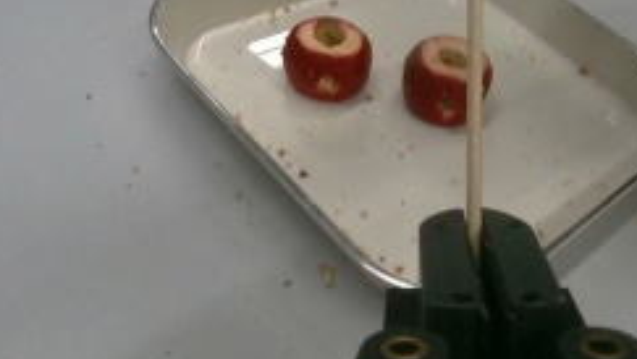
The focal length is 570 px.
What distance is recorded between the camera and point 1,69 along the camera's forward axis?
20.1 cm

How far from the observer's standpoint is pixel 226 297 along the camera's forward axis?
0.151 m

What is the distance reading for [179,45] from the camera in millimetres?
204

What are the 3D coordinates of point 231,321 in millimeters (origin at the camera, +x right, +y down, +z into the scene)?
(-21, 36, 146)

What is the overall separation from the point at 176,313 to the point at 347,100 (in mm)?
91

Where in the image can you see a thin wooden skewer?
[475, 69]

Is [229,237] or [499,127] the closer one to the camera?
[229,237]

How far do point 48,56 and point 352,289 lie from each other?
0.130 m

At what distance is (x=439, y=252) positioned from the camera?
0.286 ft

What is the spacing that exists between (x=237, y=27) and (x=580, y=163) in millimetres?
133

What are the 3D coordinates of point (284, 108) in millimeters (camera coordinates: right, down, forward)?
(-10, -23, 194)

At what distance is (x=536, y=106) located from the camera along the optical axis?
0.206 meters

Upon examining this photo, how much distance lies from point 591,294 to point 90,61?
0.583ft

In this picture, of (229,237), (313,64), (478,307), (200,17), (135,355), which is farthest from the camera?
(200,17)

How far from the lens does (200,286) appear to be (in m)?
0.152

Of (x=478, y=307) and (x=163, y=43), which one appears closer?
(x=478, y=307)

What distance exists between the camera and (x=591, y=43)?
0.219m

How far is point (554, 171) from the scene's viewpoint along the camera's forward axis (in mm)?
184
